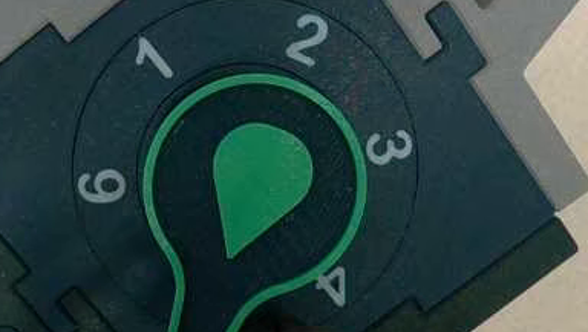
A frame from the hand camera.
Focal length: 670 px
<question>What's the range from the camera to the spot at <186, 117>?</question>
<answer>11.9 centimetres</answer>
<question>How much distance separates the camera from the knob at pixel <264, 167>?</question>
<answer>12.1 centimetres</answer>
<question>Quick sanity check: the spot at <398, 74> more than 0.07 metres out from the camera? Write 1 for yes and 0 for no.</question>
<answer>1</answer>
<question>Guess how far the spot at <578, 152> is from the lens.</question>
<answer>24.6 centimetres</answer>
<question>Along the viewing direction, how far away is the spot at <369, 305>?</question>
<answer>14.8 centimetres</answer>
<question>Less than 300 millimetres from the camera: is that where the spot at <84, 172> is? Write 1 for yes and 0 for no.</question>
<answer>1</answer>
